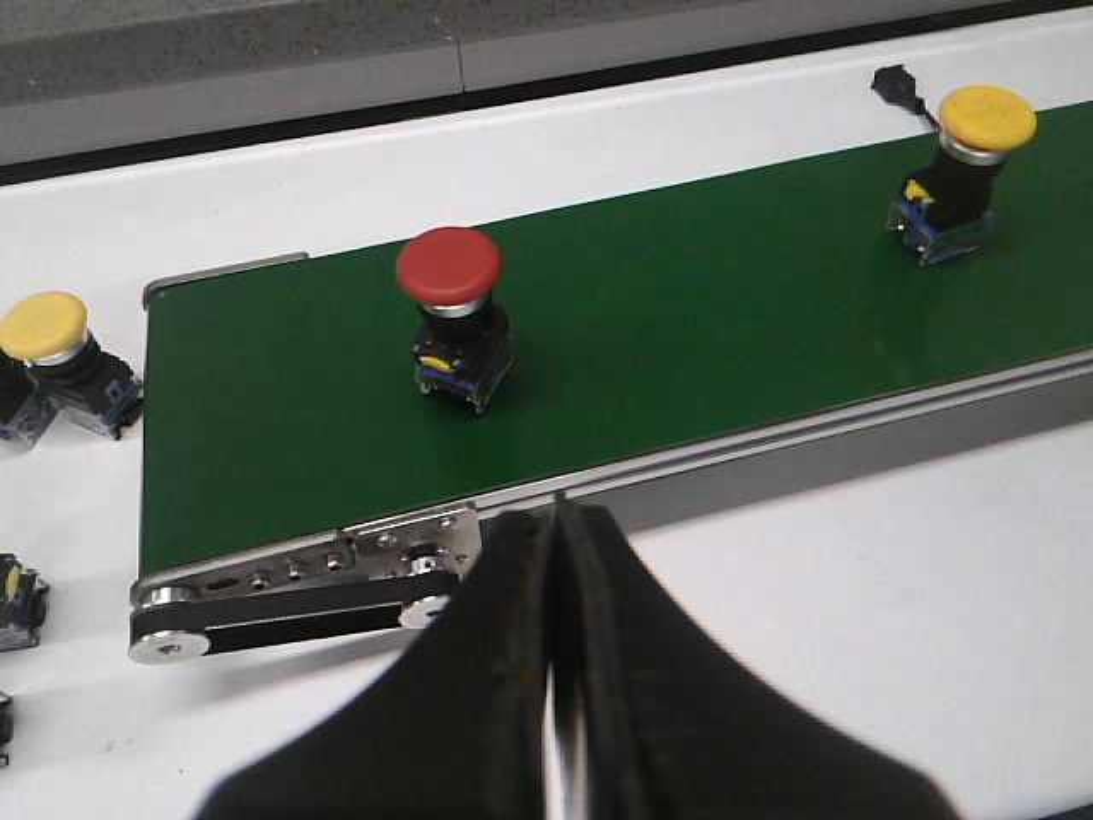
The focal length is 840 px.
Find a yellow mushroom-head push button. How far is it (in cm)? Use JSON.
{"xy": [86, 380], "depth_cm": 40.1}
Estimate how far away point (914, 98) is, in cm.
56.2
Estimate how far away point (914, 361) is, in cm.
35.9
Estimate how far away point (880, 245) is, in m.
0.400
